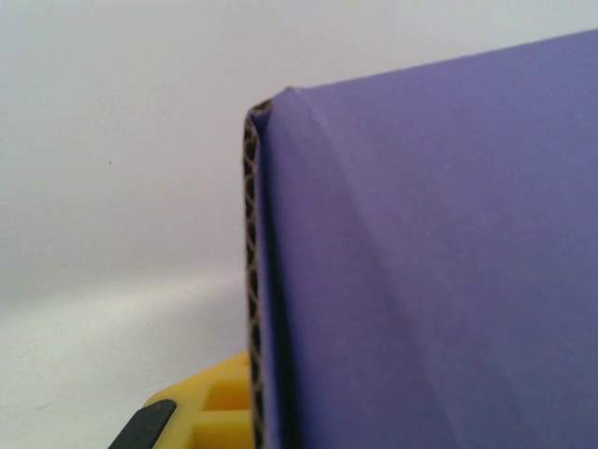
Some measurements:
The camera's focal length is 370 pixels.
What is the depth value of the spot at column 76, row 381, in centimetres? roughly 16.3 cm
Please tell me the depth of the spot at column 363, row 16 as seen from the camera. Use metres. roughly 0.260 m
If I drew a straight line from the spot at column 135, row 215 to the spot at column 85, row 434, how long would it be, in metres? roughly 0.101 m
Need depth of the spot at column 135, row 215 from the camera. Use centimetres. roughly 18.5 cm
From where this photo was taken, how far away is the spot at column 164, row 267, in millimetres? roughly 185 mm
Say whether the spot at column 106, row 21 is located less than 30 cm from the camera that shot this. yes
